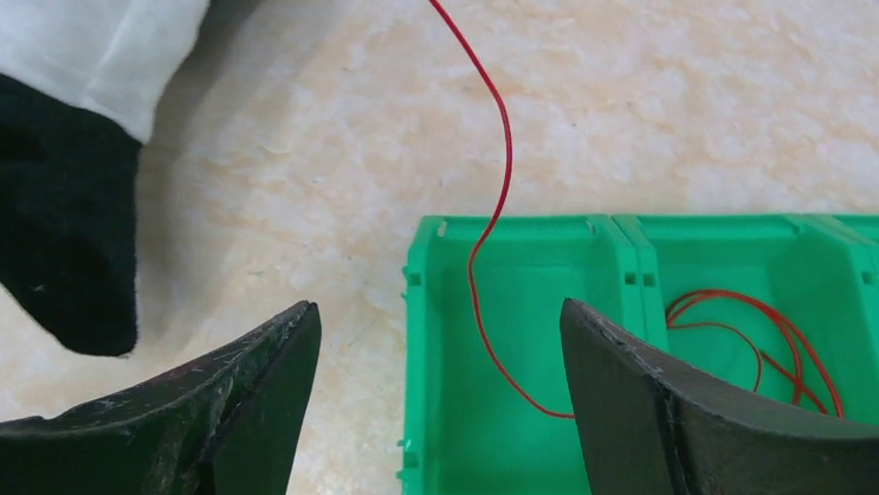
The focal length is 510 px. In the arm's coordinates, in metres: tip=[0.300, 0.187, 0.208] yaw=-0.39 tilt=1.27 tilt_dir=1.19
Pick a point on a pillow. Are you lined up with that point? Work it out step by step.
Pillow: at (75, 23)
Where the gripper would land if it went straight down: (453, 389)
Error right in the picture ≈ -0.209 m
Error up in the picture ≈ 0.182 m
Picture right, in the arm's axes = (cos(yaw), sin(yaw)) = (cos(-0.39), sin(-0.39)) = (0.925, -0.380)
Picture up, in the arm's axes = (-sin(yaw), cos(yaw)) = (0.380, 0.925)
Move = error right × picture right + error up × picture up = -0.209 × (0.925, -0.380) + 0.182 × (0.380, 0.925) = (-0.124, 0.248) m
Target = tip + move = (0.300, 0.187) + (-0.124, 0.248) = (0.176, 0.435) m
Length of the move = √((-0.124)² + 0.248²) = 0.277 m
Lined up (within 0.02 m)? 0.277 ≥ 0.02, so no
